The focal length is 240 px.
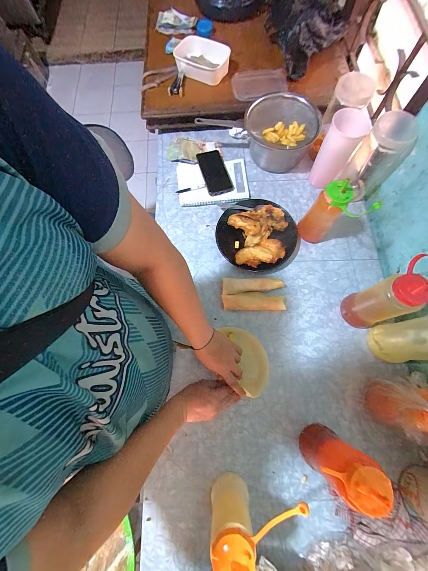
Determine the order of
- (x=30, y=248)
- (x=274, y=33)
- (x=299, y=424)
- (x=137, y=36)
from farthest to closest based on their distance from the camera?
(x=137, y=36)
(x=274, y=33)
(x=299, y=424)
(x=30, y=248)

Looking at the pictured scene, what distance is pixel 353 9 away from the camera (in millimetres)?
689

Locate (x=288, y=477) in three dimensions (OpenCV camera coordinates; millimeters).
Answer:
(159, 411, 518)

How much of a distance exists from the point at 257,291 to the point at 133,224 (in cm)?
40.1

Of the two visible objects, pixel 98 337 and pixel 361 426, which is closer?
pixel 98 337

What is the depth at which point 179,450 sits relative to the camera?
53.6cm

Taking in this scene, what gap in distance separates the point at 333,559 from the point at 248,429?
0.26 meters

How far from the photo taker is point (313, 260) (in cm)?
66.6

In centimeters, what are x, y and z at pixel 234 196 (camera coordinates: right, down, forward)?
(6.0, -26.5, 72.1)

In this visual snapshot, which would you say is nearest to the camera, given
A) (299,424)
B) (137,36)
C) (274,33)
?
(299,424)

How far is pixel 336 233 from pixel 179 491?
750 millimetres

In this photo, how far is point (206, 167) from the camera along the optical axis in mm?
774

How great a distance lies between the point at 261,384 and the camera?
1.885ft

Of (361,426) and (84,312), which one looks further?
(361,426)

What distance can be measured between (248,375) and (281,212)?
0.43 m

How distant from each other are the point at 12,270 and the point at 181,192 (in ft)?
2.11

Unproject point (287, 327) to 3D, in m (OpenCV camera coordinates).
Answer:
(0.185, 0.107, 0.612)

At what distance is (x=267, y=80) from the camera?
757 mm

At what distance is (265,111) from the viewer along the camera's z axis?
27.93 inches

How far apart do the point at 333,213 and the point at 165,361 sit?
0.49 metres

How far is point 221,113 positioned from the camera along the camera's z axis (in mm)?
738

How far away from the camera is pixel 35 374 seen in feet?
0.60

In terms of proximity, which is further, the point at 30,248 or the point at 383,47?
the point at 383,47
